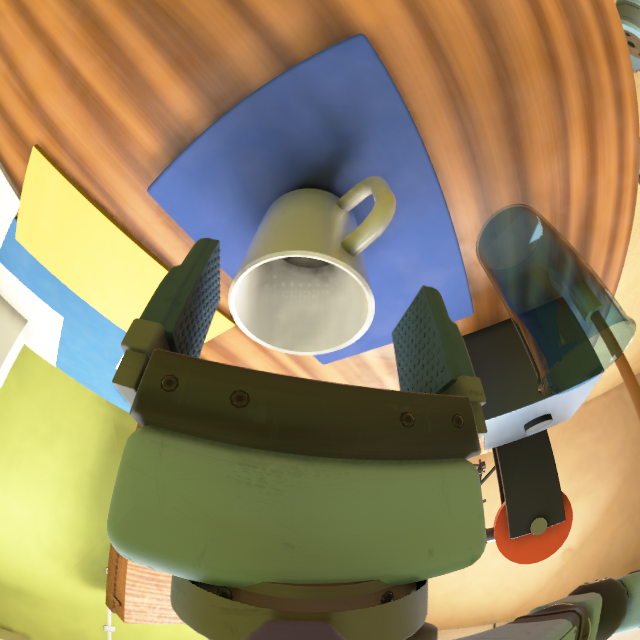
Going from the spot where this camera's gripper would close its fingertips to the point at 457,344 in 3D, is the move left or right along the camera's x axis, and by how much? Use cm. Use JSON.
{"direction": "right", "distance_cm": 5.7}

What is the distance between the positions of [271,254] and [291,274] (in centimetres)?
10.5

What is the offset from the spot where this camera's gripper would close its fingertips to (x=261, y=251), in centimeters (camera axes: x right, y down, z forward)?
(-2.8, -2.0, 0.2)

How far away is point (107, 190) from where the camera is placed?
0.201 meters

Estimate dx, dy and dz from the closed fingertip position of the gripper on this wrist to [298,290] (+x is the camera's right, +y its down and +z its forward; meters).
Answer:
(-0.016, -0.010, 0.091)

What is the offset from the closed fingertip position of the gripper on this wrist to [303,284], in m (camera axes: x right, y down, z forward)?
(-0.012, -0.016, 0.097)

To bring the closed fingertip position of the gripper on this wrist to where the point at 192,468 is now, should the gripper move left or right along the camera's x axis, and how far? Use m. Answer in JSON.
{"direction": "left", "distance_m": 0.025}

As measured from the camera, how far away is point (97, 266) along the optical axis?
264mm

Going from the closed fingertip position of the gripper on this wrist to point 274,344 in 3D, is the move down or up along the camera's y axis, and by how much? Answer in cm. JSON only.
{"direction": "down", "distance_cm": 3.0}

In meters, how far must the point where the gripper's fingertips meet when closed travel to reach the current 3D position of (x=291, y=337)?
0.068

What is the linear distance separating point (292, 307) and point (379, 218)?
0.105 m

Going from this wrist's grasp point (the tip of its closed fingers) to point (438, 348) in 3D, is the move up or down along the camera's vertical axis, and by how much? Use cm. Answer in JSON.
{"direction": "down", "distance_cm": 2.5}

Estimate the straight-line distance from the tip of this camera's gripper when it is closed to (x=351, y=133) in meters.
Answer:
0.120

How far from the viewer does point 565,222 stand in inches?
8.14

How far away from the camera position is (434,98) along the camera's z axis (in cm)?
14.9

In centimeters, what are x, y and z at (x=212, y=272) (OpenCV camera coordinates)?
(-4.5, -2.0, 10.8)

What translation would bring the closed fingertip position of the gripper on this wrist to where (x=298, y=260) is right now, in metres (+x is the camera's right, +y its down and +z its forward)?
(-0.017, -0.038, 0.105)

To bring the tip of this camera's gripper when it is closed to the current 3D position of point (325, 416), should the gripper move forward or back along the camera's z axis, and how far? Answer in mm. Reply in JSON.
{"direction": "back", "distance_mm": 68}

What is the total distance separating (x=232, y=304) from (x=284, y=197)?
9.0 cm

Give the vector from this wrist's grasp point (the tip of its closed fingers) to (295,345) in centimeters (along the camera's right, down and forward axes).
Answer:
(-1.5, 3.1, 5.6)
